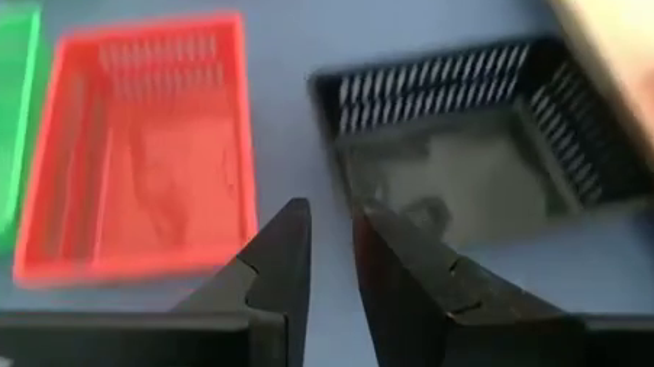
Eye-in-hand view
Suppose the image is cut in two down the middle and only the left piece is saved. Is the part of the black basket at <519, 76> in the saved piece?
no

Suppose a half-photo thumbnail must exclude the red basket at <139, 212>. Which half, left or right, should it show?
right

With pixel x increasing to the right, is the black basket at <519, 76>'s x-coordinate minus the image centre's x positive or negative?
positive

